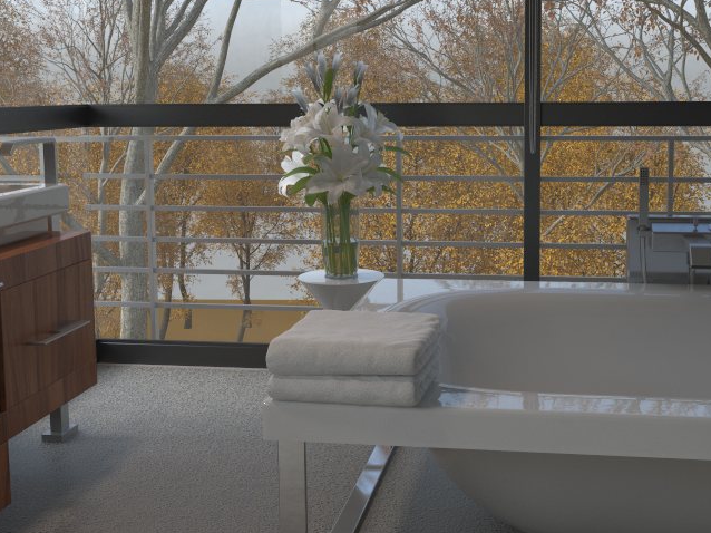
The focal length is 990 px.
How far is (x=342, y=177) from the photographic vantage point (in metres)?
3.28

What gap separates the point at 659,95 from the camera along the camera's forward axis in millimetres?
17984

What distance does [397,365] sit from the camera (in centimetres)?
197

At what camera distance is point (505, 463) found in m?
2.27

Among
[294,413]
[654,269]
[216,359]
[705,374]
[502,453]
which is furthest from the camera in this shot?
[216,359]

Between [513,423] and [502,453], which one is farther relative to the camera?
[502,453]

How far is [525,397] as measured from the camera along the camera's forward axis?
2.05m

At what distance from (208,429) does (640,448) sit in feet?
6.01

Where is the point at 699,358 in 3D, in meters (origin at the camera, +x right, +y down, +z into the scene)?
(1.04, 0.28, 2.94)

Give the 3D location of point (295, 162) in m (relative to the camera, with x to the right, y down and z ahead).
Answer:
(-0.21, -0.37, 3.48)

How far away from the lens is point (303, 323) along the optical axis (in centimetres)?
219

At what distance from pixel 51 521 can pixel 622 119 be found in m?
2.37

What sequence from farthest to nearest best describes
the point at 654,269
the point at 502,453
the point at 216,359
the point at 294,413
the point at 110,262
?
the point at 110,262 → the point at 216,359 → the point at 654,269 → the point at 502,453 → the point at 294,413

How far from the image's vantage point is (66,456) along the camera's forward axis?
3215 millimetres

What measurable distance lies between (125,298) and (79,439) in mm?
14034

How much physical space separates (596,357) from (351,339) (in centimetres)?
123

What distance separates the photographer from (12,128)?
3.55 m

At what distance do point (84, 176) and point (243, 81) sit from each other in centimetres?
766

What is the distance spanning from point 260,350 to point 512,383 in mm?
1404

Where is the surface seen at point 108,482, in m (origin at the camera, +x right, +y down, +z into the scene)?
(-0.72, 0.63, 3.00)

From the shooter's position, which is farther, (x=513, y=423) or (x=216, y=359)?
(x=216, y=359)

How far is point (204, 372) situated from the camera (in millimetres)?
4085

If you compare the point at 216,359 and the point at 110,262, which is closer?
the point at 216,359
